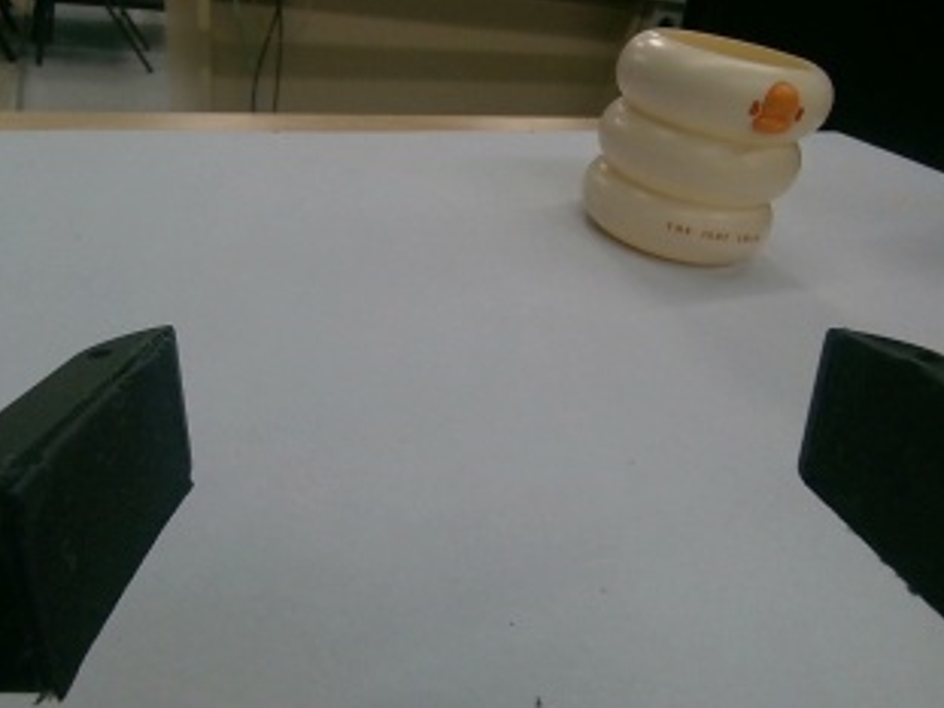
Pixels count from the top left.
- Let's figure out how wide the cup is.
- 3.9 inches.
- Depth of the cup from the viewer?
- 12.1 inches.
